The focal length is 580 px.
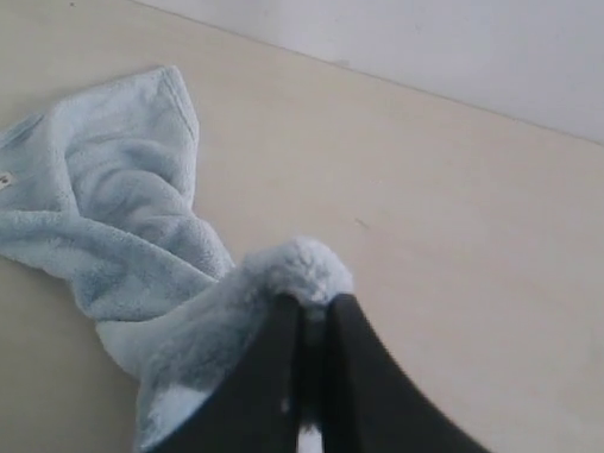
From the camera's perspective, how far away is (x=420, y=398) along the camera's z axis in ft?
0.269

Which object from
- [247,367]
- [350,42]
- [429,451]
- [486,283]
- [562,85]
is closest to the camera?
[429,451]

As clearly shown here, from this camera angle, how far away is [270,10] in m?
0.720

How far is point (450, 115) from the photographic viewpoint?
694 millimetres

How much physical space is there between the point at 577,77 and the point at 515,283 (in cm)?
24.0

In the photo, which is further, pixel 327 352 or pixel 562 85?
pixel 562 85

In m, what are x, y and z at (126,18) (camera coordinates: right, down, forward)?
(-0.239, -0.284, 0.790)

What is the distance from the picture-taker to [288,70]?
0.736 meters

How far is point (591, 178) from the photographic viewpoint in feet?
2.100

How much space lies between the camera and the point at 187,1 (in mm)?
768

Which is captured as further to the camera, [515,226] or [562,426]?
[515,226]

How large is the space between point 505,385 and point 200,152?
38.4 centimetres

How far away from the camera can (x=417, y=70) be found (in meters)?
0.699

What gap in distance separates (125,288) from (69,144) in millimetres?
210

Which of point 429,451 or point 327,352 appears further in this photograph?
point 327,352

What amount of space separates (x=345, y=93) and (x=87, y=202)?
0.324 m

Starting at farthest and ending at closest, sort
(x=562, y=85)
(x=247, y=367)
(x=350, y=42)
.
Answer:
(x=350, y=42) → (x=562, y=85) → (x=247, y=367)

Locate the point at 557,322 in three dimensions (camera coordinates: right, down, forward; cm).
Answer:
(23.1, 8.7, 53.8)

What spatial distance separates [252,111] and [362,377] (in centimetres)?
62.7

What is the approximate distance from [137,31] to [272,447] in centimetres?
78.9

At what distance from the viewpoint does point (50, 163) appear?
626 mm

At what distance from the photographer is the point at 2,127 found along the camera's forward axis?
661 millimetres

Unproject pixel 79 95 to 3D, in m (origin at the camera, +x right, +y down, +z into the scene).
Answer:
(-0.260, -0.153, 0.686)
